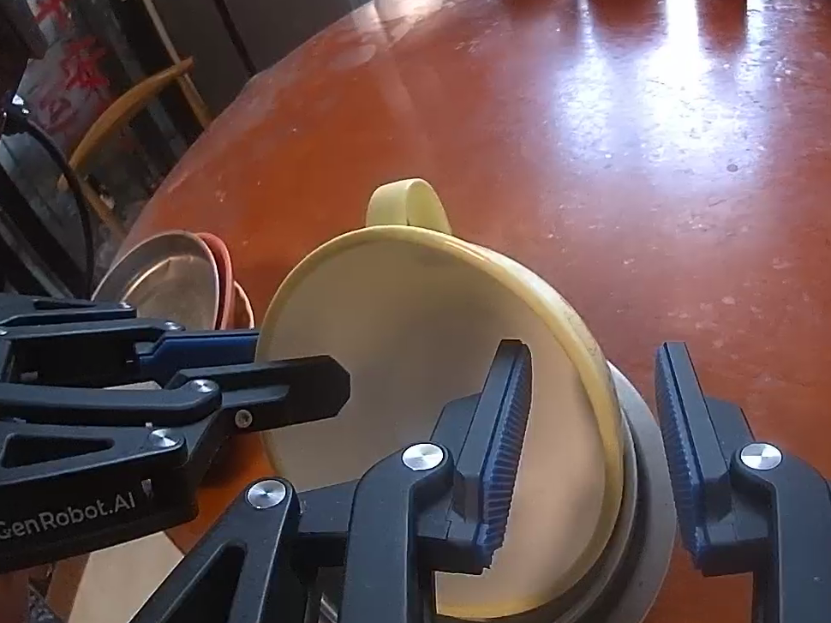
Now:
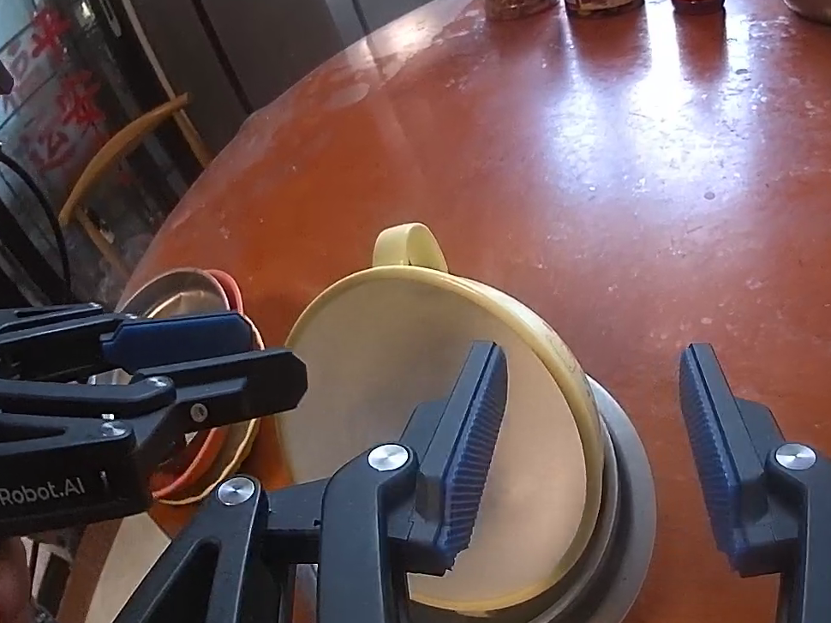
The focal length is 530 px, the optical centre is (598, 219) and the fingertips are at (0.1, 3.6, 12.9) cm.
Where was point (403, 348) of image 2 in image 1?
[401, 321]
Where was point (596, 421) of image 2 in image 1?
[615, 409]
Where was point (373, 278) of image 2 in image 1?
[370, 238]
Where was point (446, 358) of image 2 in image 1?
[451, 334]
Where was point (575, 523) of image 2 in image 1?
[592, 521]
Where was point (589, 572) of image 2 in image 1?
[607, 575]
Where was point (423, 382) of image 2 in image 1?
[424, 355]
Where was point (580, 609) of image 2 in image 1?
[594, 615]
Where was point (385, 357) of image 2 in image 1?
[381, 331]
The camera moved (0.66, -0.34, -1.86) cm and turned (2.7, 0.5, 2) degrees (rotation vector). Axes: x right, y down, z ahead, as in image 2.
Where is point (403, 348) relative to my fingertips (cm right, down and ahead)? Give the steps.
Match in image 1: (401, 321)
Lens distortion: small
With the camera's turn undone = (401, 321) rotated by (-2.7, -0.5, -2) degrees = (398, 355)
Shift in y = 355 - 348 = 7 px, too small to triangulate
Estimated depth ≈ 15.4 cm
Right of the camera ≈ -6.1 cm
Down from the camera ≈ 4.0 cm
From the fingertips = (right, down, depth) - fingertips = (-6.1, 4.0, 15.4) - (0.1, 3.6, 12.9) = (-6.2, 0.4, 2.5) cm
Between the fingers? no
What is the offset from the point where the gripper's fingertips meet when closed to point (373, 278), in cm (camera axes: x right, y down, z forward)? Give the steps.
Match in image 1: (370, 238)
Lens distortion: small
With the camera's turn undone = (370, 238) rotated by (-2.7, -0.5, -2) degrees = (365, 271)
Shift in x = 365 - 373 = -8 px, too small to triangulate
Estimated depth ≈ 14.5 cm
Right of the camera ≈ -6.6 cm
Down from the camera ≈ 1.7 cm
From the fingertips = (right, down, depth) - fingertips = (-6.6, 1.7, 14.5) - (0.1, 3.6, 12.9) = (-6.7, -1.9, 1.6) cm
Between the fingers? no
